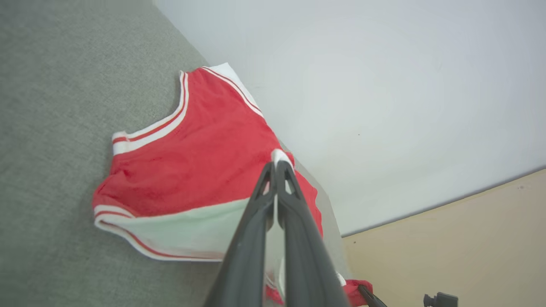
- Could you estimate how far point (113, 63) is from the camera? [cm] Use a full sentence.
- From the viewpoint of this photo, point (113, 63) is 22.0 cm away.
- What's the depth to point (51, 242)? [cm] Use a full sentence.
- Along the camera's viewing axis, point (51, 242) is 12.8 cm out.
- Tell me the distance between the camera and point (474, 46). [cm] Use a full sentence.
- The estimated depth of point (474, 46) from the camera is 54.0 cm.
